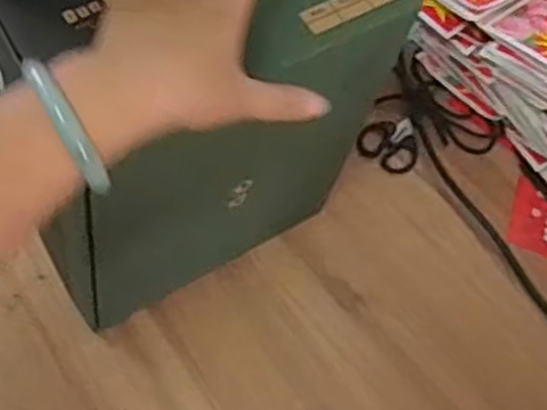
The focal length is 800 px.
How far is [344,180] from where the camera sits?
823 millimetres

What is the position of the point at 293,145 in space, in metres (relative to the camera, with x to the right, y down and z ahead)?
(0.014, -0.046, 0.598)

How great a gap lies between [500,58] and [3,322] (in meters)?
0.542

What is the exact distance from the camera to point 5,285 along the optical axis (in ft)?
2.359

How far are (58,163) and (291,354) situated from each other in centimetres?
41.6

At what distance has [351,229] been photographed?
801 millimetres

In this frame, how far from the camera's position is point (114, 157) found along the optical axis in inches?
14.52

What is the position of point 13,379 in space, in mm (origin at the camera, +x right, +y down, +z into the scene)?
(-228, 151, 699)

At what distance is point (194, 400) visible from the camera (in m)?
0.705

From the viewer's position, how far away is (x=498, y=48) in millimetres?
813

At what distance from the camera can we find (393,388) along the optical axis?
0.733 m

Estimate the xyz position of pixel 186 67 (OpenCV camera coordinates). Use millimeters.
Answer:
(-45, -70, 399)

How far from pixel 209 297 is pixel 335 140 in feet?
0.668

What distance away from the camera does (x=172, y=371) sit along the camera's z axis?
0.711 meters

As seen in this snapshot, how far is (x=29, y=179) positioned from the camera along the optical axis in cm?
36.2
